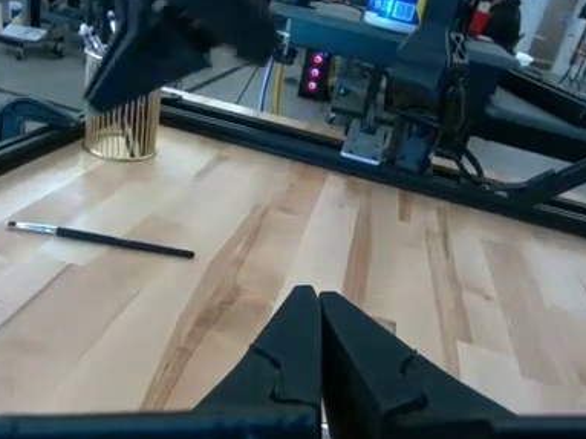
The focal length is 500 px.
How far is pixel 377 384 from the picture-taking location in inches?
2.61

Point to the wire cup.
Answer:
(124, 126)

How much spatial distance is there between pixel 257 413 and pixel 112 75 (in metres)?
0.294

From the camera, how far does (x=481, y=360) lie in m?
0.345

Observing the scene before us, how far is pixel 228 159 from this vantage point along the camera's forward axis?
57.6 centimetres

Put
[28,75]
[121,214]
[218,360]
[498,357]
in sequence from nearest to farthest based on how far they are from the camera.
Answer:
1. [218,360]
2. [498,357]
3. [121,214]
4. [28,75]

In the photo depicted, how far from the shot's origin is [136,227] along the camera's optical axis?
1.321 feet

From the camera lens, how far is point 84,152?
1.687 ft

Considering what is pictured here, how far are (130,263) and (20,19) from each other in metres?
4.217

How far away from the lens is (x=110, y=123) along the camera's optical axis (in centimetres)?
50.5

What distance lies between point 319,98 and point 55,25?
2145 mm

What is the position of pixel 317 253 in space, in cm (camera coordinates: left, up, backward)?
(-2.1, -2.9, -42.9)

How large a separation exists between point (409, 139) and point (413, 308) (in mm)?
271

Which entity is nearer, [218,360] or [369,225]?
[218,360]

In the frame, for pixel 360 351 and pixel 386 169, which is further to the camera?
pixel 386 169

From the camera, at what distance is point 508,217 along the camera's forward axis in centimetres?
59.8

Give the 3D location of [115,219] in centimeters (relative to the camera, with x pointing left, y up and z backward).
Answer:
(14.8, 0.0, -40.8)

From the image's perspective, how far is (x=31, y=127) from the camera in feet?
1.680
